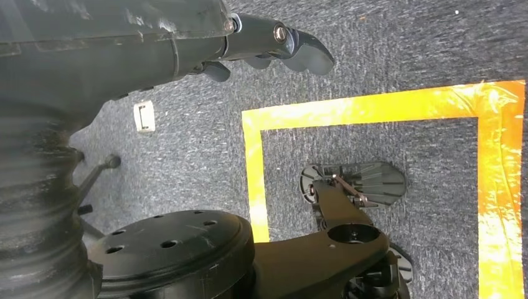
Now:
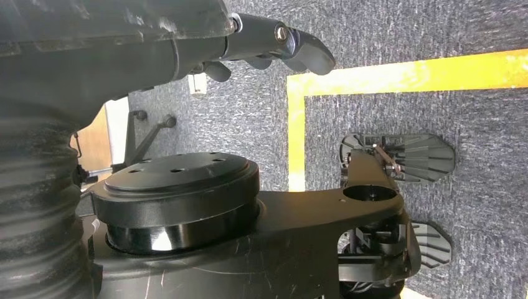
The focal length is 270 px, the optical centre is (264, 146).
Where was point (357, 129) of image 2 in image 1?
[315, 160]
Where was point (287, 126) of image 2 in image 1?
[245, 161]
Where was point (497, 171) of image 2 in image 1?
[441, 191]
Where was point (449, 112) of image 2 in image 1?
[396, 140]
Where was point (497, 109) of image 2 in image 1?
[434, 137]
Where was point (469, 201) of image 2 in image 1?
[421, 220]
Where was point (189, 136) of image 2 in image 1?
[137, 176]
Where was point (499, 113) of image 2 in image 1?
[435, 140]
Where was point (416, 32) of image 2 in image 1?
[360, 70]
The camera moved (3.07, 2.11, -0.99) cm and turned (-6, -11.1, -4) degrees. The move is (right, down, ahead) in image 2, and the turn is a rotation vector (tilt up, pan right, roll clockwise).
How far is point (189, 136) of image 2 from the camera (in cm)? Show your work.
Same point in image 1: (137, 176)
Lens distortion: small
With the camera's turn undone = (137, 176) rotated by (6, 11.1, 4) degrees = (196, 140)
Parallax in x = 196 - 189 = 7 px, too small to triangulate
Estimated depth: about 125.6 cm
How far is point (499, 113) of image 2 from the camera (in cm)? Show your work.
Same point in image 1: (435, 140)
Lens distortion: small
With the camera's turn undone = (435, 140) rotated by (6, 11.1, 4) degrees = (522, 124)
Parallax in x = 522 - 499 = 23 px
Pixels from centre = 522 - 264 = 258 px
Depth = (focal length * move right - pixels from centre * move ahead) / parallax = (270 * 3.07 - 258 * (-0.99)) / 23 = (828.9 - (-255.42)) / 23 = 1084.32 / 23 = 47.1 cm
